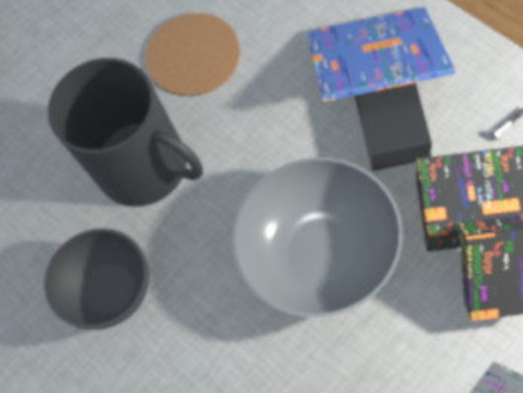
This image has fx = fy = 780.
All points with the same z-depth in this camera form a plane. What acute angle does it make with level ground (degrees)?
26°.

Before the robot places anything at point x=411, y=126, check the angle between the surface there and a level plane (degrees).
0°.

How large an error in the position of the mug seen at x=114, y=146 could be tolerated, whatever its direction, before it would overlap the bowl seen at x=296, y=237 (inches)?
2 inches.

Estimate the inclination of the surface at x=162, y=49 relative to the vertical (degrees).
90°.

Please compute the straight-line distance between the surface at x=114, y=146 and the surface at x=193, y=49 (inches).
8 inches.

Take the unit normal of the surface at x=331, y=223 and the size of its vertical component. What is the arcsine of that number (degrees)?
88°.

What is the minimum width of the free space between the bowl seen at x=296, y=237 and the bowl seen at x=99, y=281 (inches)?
3 inches.

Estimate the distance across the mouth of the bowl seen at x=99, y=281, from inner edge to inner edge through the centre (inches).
3 inches.

